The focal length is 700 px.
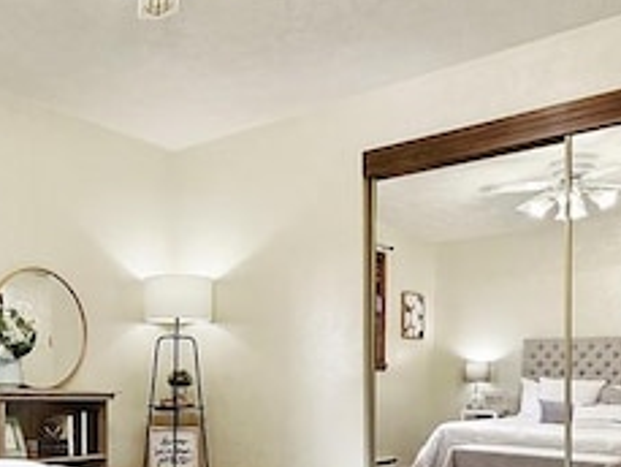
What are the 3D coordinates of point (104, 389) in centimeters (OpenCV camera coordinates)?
(-127, 96, 417)

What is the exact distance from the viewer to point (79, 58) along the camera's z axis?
3.53 m

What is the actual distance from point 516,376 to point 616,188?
3.11 ft

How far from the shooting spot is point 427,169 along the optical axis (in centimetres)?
418

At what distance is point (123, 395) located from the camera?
431 cm

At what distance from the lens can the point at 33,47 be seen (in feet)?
11.0

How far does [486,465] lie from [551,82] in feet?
6.14

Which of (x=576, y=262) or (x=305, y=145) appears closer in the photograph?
(x=576, y=262)

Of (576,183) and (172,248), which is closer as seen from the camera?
(576,183)

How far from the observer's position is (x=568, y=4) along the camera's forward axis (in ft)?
12.0

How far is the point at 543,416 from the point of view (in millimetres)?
3788

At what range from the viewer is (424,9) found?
3511 mm

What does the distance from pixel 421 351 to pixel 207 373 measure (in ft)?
4.65

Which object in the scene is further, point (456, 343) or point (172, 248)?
point (172, 248)

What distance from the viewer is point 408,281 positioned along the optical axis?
422 centimetres

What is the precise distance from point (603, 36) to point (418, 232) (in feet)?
3.72

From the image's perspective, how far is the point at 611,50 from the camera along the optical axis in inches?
152

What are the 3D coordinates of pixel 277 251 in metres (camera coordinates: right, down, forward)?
(-0.23, 0.12, 4.53)

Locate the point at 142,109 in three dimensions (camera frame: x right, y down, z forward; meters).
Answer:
(-1.01, -0.72, 4.26)

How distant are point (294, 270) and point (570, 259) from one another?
141 centimetres

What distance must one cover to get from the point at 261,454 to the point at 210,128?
82.8 inches
